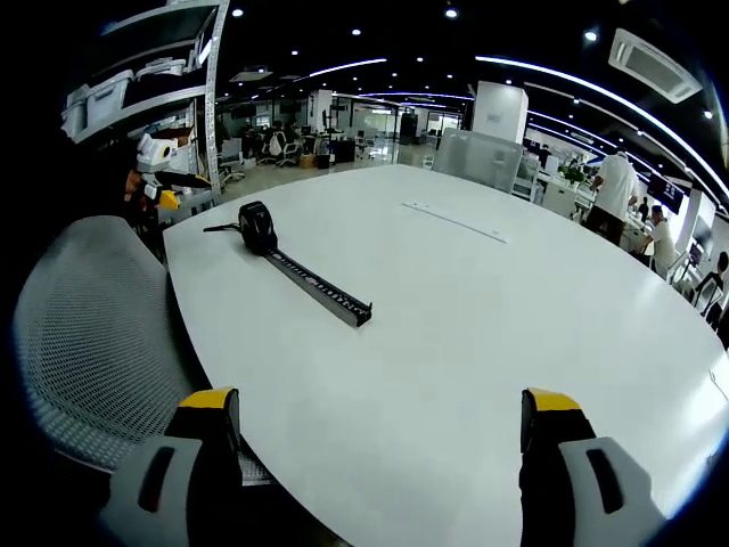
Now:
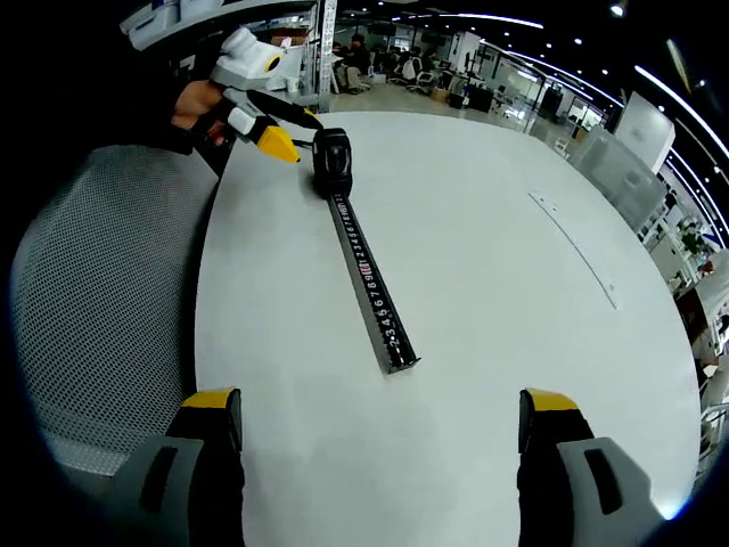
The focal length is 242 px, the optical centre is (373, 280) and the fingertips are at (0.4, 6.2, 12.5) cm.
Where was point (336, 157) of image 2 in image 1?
[263, 220]
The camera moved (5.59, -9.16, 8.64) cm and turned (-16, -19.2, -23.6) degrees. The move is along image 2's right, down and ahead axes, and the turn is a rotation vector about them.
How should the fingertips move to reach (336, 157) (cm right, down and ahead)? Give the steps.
Same point in image 1: (263, 220)
Lens distortion: too large to triangulate
Depth by eye ≈ 27.1 cm
Right of the camera ≈ -4.5 cm
Down from the camera ≈ -15.2 cm
Offset = (right, down, depth) − fingertips = (-4.5, -15.2, 27.1) − (0.4, 6.2, 12.5) = (-4.9, -21.4, 14.6) cm
Would closing now pinch that exact spot? no
